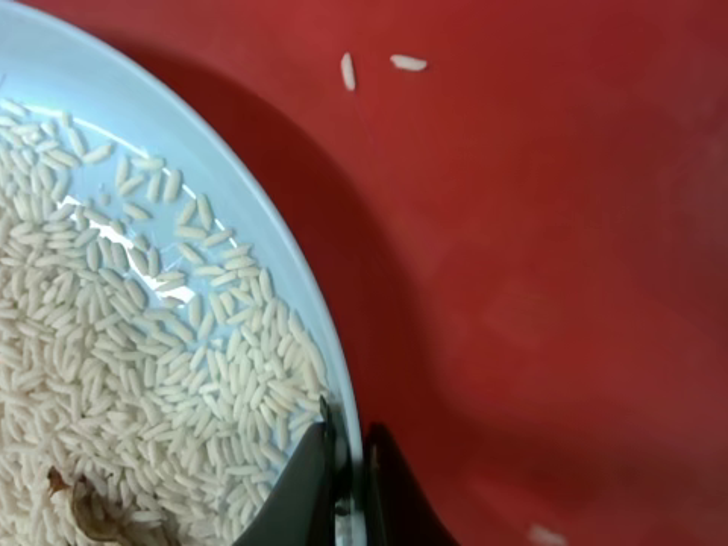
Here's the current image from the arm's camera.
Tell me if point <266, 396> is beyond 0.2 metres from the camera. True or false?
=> false
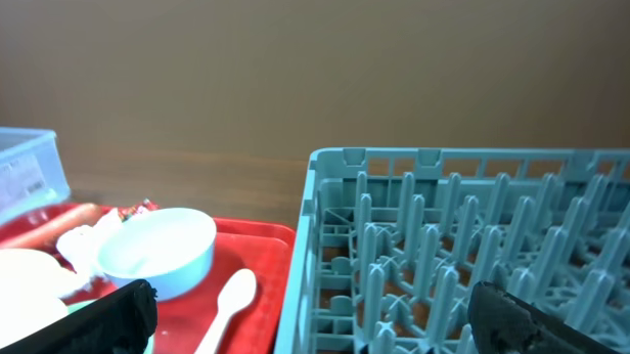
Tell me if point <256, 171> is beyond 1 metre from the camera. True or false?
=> false
